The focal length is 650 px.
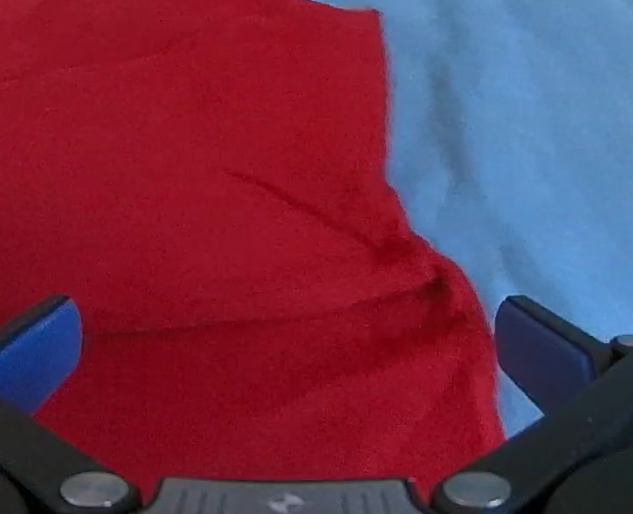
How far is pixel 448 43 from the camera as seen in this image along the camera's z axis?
0.293 m

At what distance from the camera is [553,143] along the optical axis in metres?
0.268

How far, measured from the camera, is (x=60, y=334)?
114mm

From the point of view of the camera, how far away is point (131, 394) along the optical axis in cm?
17.7

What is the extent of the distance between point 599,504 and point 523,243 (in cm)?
19.7

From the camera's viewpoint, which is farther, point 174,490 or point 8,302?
point 8,302

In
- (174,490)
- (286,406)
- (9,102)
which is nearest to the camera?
(174,490)

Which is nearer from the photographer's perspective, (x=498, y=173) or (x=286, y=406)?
(x=286, y=406)

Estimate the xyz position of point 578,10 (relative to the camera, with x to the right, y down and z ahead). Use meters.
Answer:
(0.140, -0.125, 0.304)

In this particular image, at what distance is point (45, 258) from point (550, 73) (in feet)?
0.769

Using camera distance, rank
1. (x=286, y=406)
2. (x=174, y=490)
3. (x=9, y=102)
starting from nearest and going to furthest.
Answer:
(x=174, y=490) < (x=286, y=406) < (x=9, y=102)

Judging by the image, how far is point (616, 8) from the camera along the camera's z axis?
1.003 ft

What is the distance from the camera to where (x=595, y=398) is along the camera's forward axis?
0.254ft

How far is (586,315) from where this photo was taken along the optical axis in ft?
0.751

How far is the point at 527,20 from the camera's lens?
30.1 cm

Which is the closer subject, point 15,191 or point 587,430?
point 587,430

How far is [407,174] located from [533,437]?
0.646 feet

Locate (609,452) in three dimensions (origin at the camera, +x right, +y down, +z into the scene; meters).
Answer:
(0.036, 0.025, 0.071)

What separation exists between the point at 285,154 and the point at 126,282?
7.7cm

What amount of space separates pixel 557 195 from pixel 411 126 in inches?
2.72

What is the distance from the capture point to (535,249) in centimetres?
24.3

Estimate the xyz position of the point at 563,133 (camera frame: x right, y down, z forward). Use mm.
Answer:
(111, -52, 270)

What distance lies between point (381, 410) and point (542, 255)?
0.103 metres
